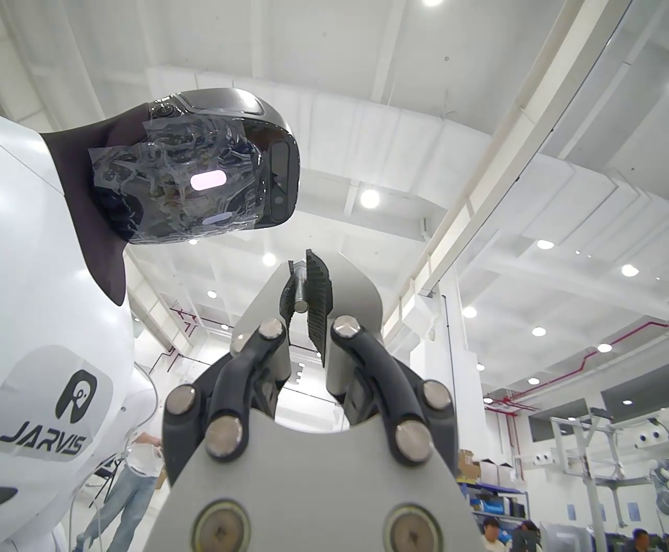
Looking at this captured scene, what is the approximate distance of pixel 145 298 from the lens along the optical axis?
5.859 metres

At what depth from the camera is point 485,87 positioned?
306.2 centimetres

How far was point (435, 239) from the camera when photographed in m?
4.247

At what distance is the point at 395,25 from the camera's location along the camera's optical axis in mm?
2819

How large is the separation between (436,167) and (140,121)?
401.3 cm

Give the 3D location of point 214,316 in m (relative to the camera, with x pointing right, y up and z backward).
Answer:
(-3.074, -1.382, -7.000)

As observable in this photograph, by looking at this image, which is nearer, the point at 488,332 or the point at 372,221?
the point at 372,221

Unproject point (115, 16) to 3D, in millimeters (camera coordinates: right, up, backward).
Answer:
(-2901, 3500, -3143)

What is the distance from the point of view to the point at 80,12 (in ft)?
10.211

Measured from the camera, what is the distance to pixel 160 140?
240mm

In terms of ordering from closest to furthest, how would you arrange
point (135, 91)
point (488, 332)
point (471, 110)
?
point (471, 110), point (135, 91), point (488, 332)

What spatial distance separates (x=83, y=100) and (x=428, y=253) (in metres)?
6.445

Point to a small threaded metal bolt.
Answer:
(299, 294)

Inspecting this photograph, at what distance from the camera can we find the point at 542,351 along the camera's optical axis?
17.512 feet

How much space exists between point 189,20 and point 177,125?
459.4 centimetres

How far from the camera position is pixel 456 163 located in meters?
3.494

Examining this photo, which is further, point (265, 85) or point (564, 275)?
point (564, 275)

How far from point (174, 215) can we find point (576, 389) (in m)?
7.946
